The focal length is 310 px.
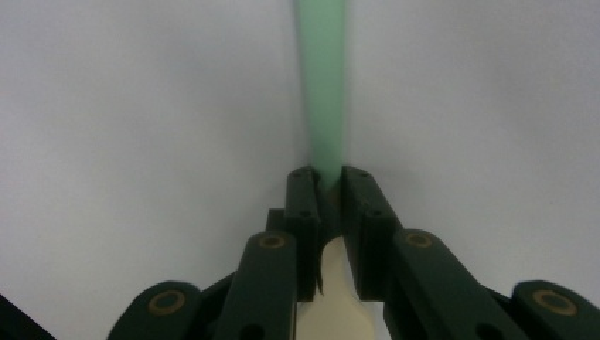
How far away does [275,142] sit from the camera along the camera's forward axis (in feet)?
0.378

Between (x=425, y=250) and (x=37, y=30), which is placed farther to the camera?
(x=37, y=30)

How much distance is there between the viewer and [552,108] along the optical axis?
0.343ft

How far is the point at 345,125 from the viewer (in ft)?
0.310

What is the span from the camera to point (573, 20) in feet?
0.316

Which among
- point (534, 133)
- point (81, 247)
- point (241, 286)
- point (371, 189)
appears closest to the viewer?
point (241, 286)

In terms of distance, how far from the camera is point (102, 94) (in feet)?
0.358

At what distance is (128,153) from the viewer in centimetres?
11.6

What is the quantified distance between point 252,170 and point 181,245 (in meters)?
0.045

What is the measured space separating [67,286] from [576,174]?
0.212 meters

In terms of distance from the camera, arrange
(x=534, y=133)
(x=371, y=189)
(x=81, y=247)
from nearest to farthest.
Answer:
(x=371, y=189) < (x=534, y=133) < (x=81, y=247)

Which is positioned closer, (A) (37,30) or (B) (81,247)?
(A) (37,30)

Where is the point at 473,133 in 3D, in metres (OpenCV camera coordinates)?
(0.061, -0.013, 0.108)

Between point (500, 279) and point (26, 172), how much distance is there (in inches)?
7.66

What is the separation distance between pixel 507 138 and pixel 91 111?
150mm

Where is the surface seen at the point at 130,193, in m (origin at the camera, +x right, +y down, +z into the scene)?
(-0.066, 0.009, 0.121)

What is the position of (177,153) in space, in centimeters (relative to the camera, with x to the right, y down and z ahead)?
(-4.6, -0.6, 11.5)

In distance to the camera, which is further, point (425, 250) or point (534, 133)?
point (534, 133)

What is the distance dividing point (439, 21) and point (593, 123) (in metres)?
0.066

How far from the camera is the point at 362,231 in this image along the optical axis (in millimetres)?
74

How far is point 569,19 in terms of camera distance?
0.316 ft

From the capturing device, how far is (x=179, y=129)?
11.2 cm

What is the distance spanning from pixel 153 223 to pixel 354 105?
3.61 inches
